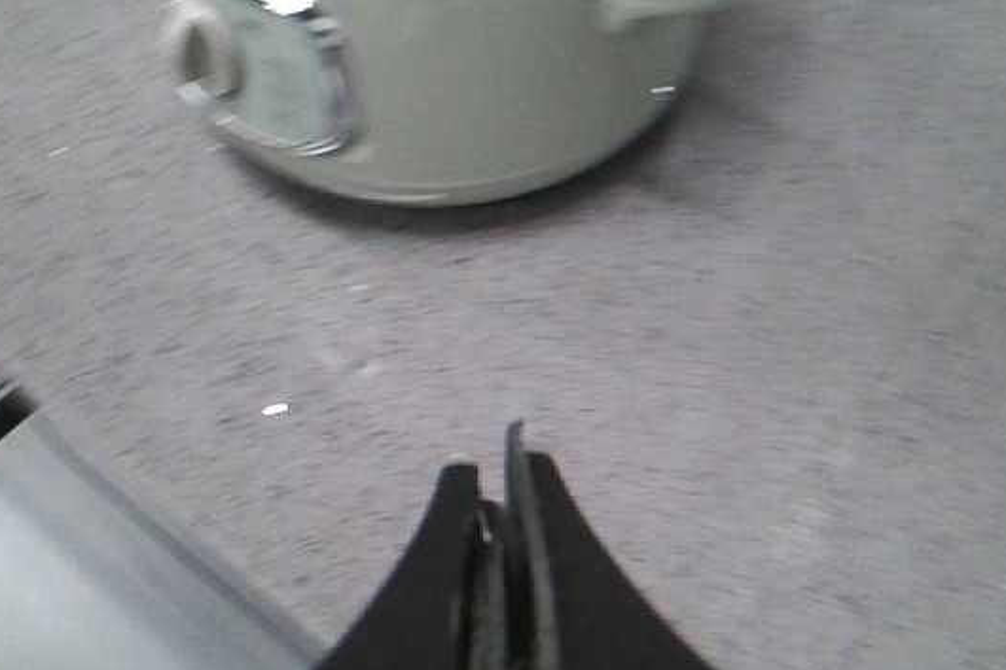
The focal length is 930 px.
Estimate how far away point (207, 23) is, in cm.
34.1
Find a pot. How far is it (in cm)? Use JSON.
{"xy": [389, 67], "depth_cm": 33.2}
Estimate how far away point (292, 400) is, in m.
0.362
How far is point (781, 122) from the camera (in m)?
0.460
